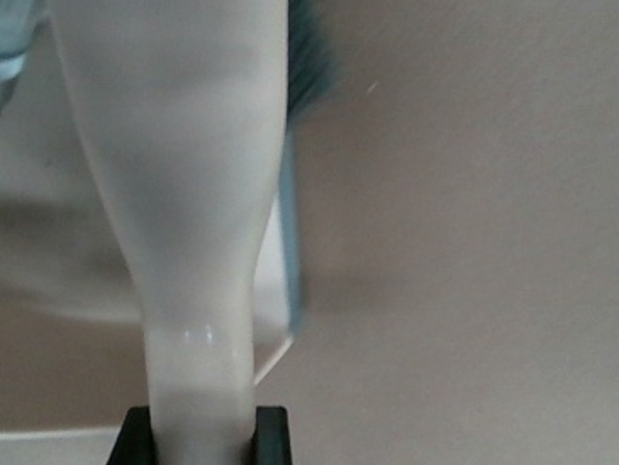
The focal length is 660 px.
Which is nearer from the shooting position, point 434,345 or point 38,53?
point 38,53

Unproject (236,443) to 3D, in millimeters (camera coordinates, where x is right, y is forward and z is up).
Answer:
(-17, 149, -48)

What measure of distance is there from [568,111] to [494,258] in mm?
43

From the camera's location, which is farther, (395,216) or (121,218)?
(395,216)

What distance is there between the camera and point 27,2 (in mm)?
147

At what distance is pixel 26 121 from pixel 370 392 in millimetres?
130

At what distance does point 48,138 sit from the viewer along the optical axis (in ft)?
0.573

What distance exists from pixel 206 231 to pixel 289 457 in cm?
4.9

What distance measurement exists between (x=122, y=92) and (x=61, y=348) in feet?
0.339

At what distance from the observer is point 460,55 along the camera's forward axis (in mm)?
153

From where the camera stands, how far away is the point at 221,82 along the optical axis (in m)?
0.126

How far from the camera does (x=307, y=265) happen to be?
0.186 m

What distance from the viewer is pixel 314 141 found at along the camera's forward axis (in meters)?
0.167

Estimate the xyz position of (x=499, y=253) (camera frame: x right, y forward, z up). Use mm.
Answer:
(50, 179, -5)

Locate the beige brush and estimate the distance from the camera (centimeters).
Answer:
[199,436], 14.6 centimeters

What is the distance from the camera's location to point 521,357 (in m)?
0.197

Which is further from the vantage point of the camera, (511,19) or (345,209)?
(345,209)

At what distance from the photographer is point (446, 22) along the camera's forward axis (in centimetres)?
14.9
